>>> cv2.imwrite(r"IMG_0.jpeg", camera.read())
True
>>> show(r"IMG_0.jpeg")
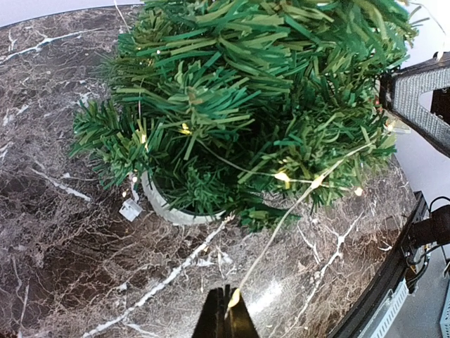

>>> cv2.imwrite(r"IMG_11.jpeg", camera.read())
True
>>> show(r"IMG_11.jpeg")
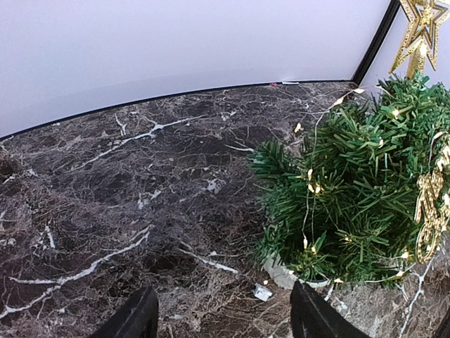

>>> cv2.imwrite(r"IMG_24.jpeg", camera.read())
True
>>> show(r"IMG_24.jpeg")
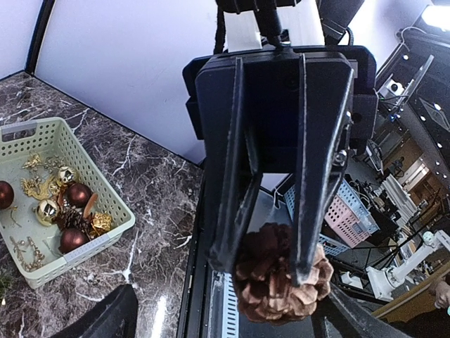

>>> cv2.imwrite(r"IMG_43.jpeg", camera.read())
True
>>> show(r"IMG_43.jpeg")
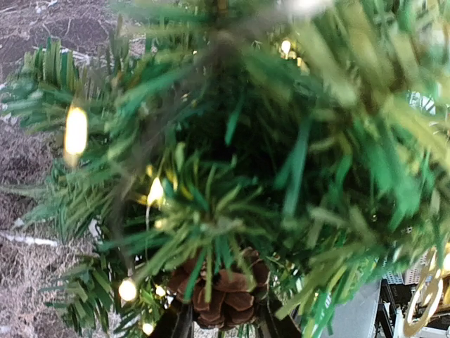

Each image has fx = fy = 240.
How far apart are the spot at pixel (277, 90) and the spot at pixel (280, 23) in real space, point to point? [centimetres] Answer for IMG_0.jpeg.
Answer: 3.5
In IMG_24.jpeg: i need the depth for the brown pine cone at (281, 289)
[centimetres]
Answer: 6.9
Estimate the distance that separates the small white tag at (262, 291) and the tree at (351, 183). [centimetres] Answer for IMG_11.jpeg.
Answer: 21.9
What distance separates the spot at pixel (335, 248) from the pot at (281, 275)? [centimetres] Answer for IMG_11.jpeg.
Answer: 14.6
